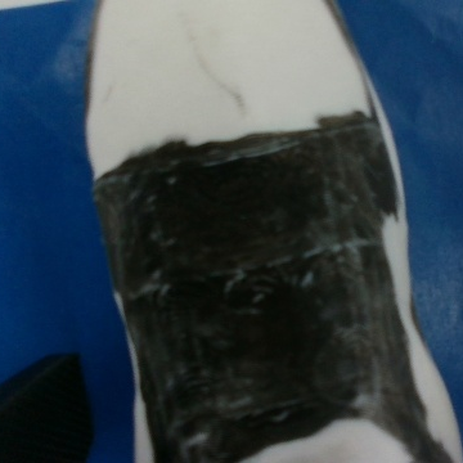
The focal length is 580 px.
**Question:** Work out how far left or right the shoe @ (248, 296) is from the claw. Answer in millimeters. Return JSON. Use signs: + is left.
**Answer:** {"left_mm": 15}

